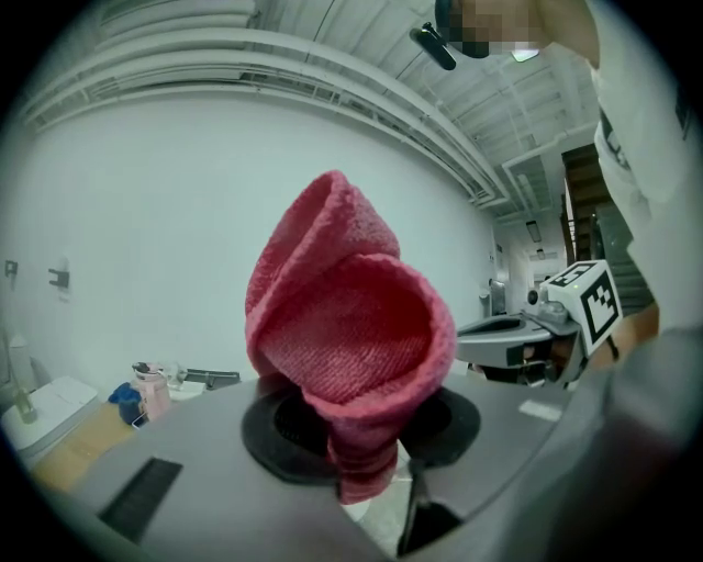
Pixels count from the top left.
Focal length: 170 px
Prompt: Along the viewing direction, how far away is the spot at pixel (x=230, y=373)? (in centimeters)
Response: 69.1 cm

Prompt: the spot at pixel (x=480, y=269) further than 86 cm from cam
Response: Yes

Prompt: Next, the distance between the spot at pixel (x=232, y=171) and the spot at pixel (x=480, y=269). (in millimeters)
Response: 2807 mm

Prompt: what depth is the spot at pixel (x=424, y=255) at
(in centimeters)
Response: 140.3 cm

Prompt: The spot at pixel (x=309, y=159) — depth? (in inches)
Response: 38.0 in

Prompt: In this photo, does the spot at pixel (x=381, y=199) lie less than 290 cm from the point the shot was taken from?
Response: Yes

